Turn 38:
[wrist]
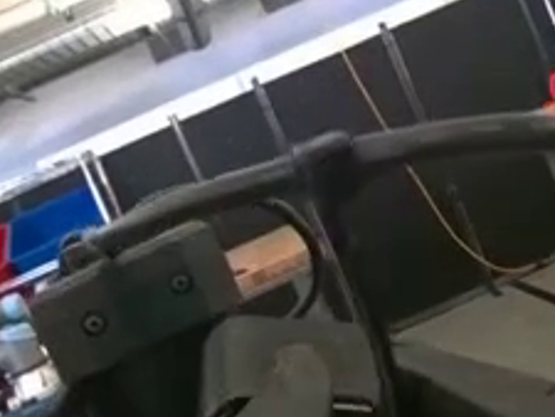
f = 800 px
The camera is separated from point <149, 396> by 23 cm.
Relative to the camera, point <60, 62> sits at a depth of 497 cm.
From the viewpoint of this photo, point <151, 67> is 505 cm away.
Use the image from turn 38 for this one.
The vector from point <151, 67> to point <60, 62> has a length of 56 cm.
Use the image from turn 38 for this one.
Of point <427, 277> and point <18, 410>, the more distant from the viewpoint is point <427, 277>.
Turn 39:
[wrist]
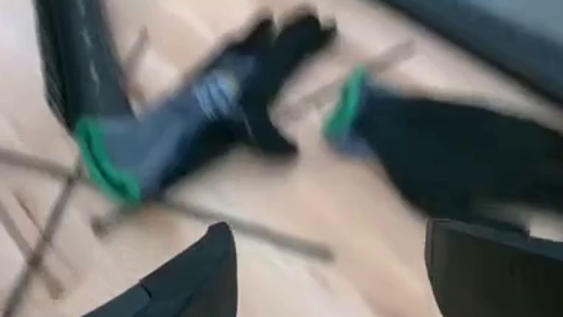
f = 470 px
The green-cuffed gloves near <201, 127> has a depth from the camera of 34 cm.
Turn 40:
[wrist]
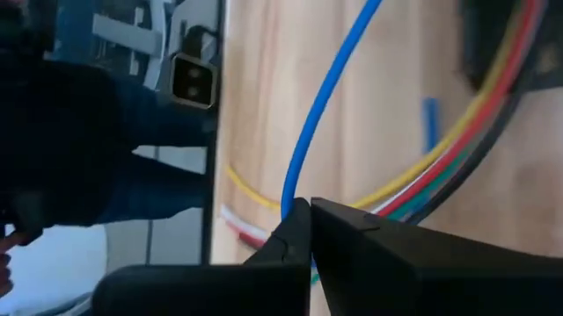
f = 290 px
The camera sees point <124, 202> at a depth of 67 cm.
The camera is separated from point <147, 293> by 3 cm.
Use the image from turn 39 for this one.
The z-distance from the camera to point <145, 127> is 34 cm.
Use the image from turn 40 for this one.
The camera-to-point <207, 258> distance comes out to 28 cm.
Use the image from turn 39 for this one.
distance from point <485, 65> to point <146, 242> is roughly 30 cm
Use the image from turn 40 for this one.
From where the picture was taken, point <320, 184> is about 20 cm away.
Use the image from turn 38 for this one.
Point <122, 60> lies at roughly 507 cm from the camera.
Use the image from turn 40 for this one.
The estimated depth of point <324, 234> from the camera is 8 cm.
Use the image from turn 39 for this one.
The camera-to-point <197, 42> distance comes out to 42 cm.
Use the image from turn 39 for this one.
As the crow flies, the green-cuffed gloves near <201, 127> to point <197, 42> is 12 cm.
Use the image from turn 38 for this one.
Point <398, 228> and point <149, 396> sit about 432 cm from each other.
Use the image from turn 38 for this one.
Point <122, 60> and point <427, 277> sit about 233 cm from each other.
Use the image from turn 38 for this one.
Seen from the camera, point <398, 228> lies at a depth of 449 cm.
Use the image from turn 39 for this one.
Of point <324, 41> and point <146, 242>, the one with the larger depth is point <324, 41>.
